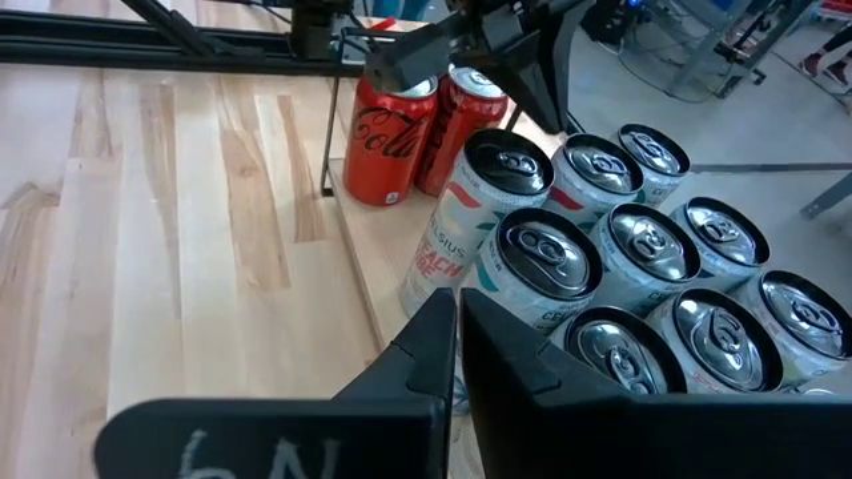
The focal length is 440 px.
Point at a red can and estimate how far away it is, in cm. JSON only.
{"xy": [392, 117], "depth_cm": 32.1}
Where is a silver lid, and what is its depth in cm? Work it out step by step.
Location: (648, 244)
Edges: (620, 214), (683, 278)
Size in the image = sqrt((683 - 620)^2 + (278 - 214)^2) = 90 px
Actual size ≈ 4.5 cm
Depth = focal length * actual size / size in the image = 440 * 4.5 / 90 = 22.0 cm
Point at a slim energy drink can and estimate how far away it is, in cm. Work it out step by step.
Location: (806, 319)
Edges: (772, 271), (827, 372)
Size in the image = sqrt((827 - 772)^2 + (372 - 271)^2) = 115 px
Actual size ≈ 5.7 cm
Depth = focal length * actual size / size in the image = 440 * 5.7 / 115 = 21.8 cm
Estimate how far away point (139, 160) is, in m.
0.426
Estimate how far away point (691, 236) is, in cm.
24.6
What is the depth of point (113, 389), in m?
0.296
